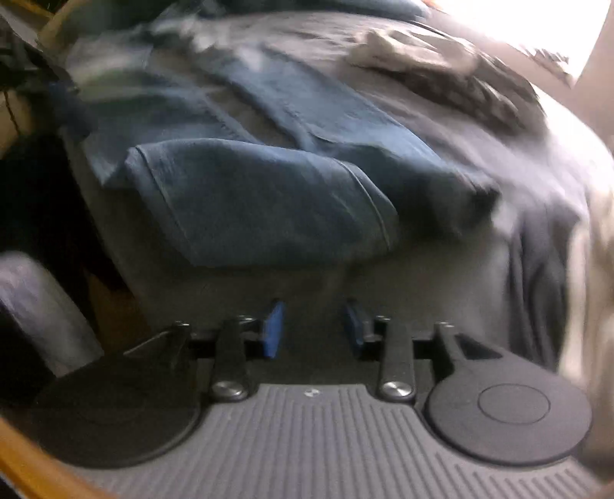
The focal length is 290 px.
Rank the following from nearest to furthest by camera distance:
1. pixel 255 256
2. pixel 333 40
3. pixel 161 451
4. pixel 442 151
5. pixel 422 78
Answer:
pixel 161 451 < pixel 255 256 < pixel 442 151 < pixel 422 78 < pixel 333 40

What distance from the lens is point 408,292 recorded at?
17.1 cm

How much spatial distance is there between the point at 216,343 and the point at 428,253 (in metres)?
0.158

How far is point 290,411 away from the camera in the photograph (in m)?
0.053

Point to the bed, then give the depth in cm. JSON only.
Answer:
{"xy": [537, 200], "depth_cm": 26.0}

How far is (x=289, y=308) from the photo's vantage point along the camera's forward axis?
0.468 feet

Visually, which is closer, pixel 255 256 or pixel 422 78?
pixel 255 256

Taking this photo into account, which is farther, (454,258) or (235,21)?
(235,21)

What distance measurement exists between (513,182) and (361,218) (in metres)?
0.253

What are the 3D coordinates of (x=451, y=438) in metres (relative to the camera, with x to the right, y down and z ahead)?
(0.028, 0.038, 0.042)

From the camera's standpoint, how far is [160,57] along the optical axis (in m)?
0.350

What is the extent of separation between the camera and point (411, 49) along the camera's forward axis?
0.363m

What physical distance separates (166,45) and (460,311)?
59.5cm

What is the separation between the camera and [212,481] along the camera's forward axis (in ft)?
0.110

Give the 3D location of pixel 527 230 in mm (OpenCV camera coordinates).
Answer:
(204, -12, 215)

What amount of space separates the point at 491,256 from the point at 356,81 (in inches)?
12.08

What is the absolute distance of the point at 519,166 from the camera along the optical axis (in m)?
0.309

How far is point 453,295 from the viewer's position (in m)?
0.171
